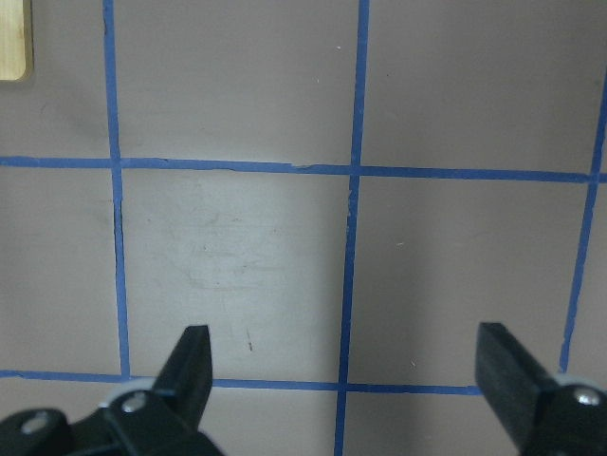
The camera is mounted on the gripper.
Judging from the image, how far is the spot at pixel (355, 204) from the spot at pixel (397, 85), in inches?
Estimated: 4.8 inches.

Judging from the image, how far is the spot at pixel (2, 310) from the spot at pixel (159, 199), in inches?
Estimated: 8.5 inches.

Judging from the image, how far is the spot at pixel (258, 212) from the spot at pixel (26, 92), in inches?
Estimated: 10.0 inches.

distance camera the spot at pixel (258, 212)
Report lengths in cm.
The spot at pixel (258, 212) sits about 45.2 centimetres away.

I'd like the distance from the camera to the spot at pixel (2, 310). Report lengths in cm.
That's 47.5 centimetres.

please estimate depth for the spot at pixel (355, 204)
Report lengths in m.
It's 0.449 metres away.

